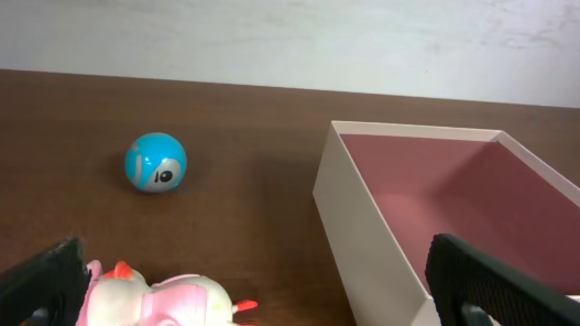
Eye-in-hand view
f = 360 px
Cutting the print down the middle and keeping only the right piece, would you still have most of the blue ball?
no
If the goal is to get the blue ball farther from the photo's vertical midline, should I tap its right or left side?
right
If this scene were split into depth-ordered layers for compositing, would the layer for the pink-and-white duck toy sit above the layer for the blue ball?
yes
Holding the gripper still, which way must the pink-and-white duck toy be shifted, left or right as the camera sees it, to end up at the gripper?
right
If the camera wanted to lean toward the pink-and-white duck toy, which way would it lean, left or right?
left
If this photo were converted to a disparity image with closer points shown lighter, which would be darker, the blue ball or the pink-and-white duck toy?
the blue ball
